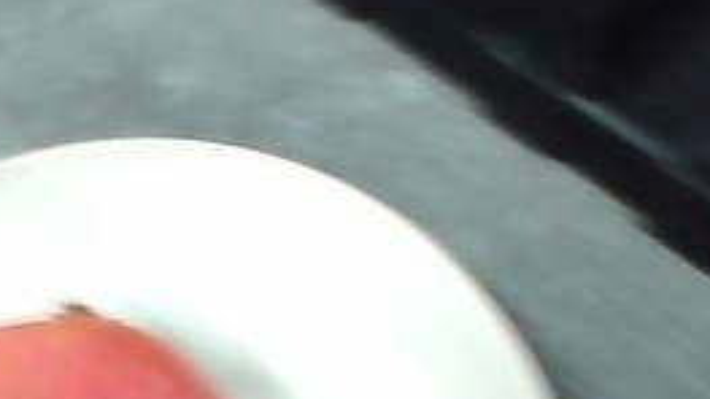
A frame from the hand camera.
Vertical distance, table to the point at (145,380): 2 inches
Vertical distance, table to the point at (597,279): 0 inches
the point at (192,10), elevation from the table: 0 inches
